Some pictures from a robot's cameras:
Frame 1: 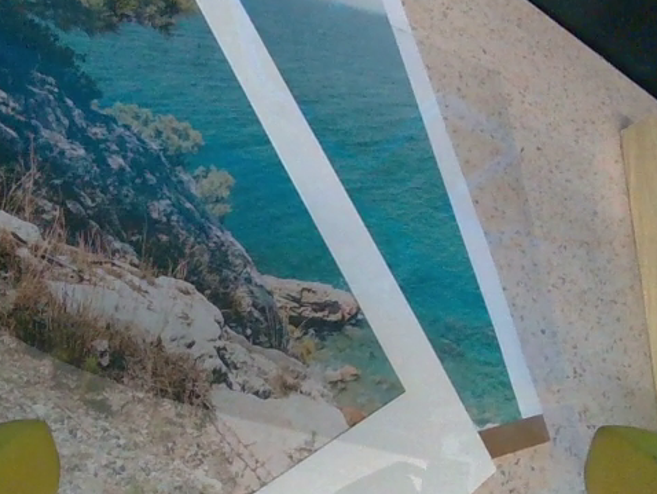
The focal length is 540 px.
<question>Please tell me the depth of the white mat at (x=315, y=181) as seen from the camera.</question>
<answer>~250 mm</answer>
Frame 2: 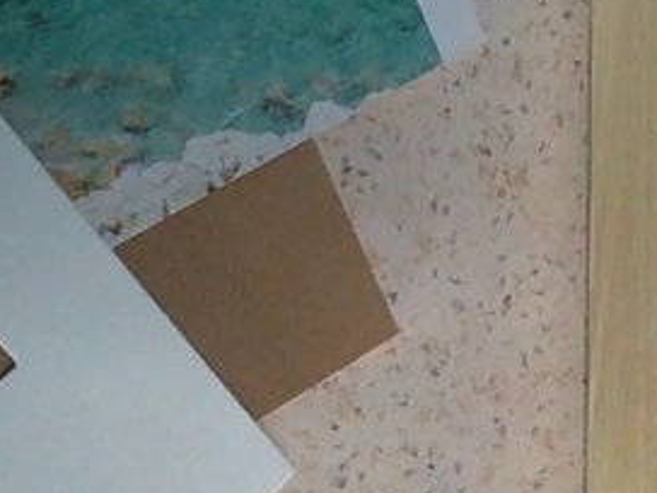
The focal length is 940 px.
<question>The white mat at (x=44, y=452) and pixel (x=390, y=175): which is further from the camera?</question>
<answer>pixel (x=390, y=175)</answer>
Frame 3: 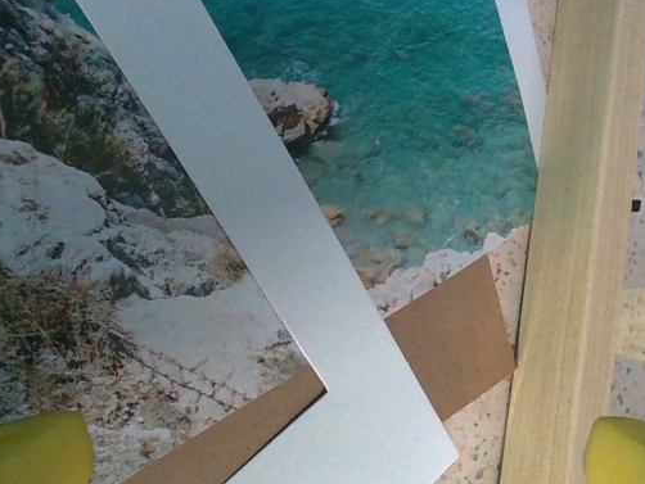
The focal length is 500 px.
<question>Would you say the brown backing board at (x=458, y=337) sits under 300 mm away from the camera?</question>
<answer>yes</answer>
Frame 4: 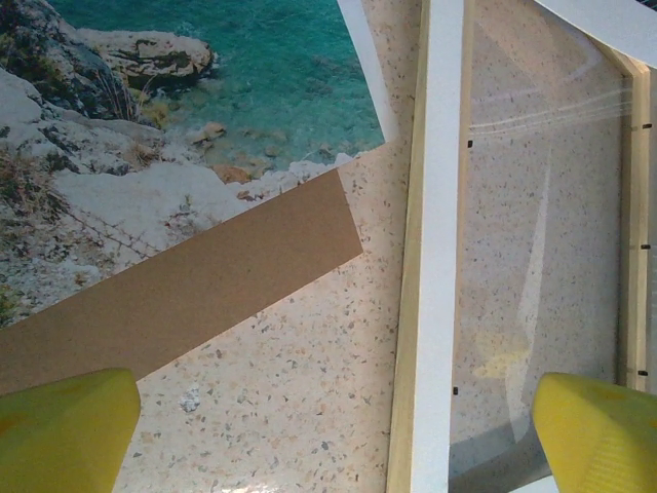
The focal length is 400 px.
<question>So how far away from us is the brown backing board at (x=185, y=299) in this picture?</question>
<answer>~149 mm</answer>
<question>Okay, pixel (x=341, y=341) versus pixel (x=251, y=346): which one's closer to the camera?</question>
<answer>pixel (x=251, y=346)</answer>
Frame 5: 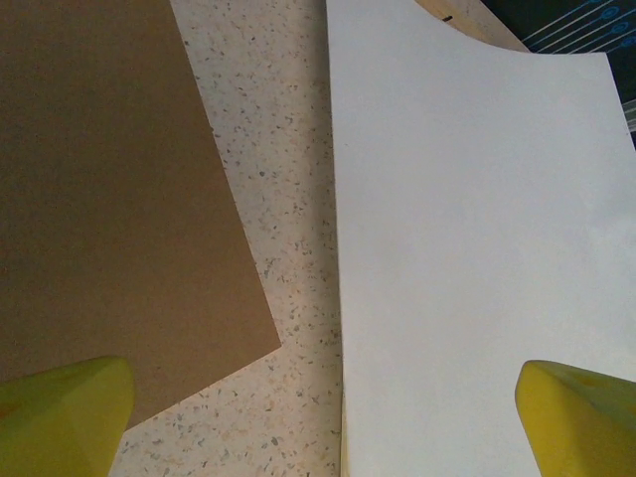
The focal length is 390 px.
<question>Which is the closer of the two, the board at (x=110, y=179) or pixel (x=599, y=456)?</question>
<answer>pixel (x=599, y=456)</answer>
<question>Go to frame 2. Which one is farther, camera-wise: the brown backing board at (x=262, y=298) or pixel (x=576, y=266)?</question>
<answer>pixel (x=576, y=266)</answer>
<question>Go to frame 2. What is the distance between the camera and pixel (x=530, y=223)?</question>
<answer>~219 mm</answer>
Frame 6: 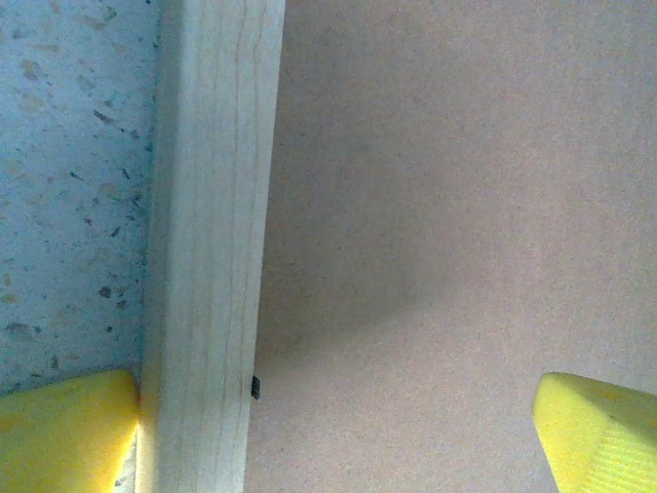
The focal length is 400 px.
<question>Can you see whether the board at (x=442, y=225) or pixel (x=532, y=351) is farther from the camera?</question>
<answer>pixel (x=532, y=351)</answer>
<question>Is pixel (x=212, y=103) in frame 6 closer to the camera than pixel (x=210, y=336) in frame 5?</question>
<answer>yes</answer>
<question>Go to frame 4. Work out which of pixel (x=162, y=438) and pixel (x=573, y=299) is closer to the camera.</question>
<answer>pixel (x=162, y=438)</answer>
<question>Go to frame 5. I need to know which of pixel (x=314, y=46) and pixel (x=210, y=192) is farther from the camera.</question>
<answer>pixel (x=314, y=46)</answer>
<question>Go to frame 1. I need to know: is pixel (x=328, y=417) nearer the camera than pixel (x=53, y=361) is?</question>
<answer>no</answer>
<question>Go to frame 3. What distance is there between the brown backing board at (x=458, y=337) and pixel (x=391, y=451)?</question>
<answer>~42 mm</answer>
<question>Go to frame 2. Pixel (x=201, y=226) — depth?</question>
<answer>~180 mm</answer>
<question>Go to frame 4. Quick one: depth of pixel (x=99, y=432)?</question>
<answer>~80 mm</answer>
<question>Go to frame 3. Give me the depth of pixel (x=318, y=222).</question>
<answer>~136 mm</answer>
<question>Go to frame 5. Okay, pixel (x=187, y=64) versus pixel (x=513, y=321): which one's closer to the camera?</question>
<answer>pixel (x=187, y=64)</answer>
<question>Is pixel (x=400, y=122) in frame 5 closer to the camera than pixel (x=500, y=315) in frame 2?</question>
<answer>no</answer>
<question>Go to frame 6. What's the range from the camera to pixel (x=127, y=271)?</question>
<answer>~89 mm</answer>
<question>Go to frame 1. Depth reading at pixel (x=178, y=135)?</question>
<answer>~223 mm</answer>
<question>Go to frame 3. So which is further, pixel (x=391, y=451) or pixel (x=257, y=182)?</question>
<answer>pixel (x=391, y=451)</answer>
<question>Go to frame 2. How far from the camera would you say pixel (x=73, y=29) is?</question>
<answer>~172 mm</answer>
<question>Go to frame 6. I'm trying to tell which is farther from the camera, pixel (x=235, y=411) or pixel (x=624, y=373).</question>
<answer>pixel (x=624, y=373)</answer>
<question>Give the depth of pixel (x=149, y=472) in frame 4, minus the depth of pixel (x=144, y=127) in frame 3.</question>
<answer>27 mm</answer>
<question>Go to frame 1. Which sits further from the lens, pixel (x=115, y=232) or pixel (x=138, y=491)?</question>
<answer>pixel (x=115, y=232)</answer>
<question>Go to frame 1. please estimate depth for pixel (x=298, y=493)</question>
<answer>~186 mm</answer>
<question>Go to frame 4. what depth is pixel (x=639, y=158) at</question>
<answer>~422 mm</answer>
